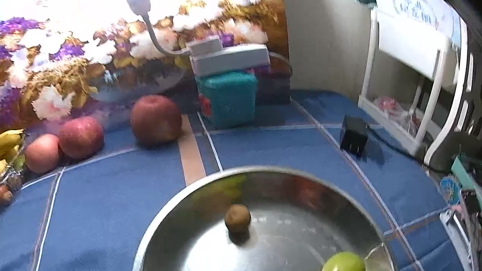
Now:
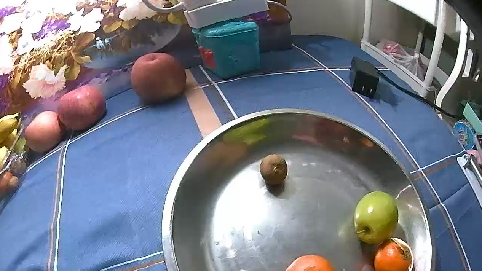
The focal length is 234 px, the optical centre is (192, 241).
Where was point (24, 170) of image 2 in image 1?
[19, 187]
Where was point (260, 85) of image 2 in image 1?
[250, 139]
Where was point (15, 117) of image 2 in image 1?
[19, 133]
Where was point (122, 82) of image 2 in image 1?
[123, 118]
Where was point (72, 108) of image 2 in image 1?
[72, 137]
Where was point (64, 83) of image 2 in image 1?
[70, 110]
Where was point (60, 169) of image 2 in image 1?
[52, 194]
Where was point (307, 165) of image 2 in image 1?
[282, 222]
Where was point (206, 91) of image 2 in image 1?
[198, 140]
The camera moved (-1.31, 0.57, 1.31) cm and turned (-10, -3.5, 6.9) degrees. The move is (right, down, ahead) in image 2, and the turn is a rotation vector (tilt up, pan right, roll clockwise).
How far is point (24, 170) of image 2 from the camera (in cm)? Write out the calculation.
Same point in image 1: (19, 187)
Lens distortion: too large to triangulate
Estimated depth ≈ 31.2 cm
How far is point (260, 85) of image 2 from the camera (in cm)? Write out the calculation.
Same point in image 1: (250, 139)
Lens distortion: too large to triangulate
Estimated depth ≈ 26.0 cm
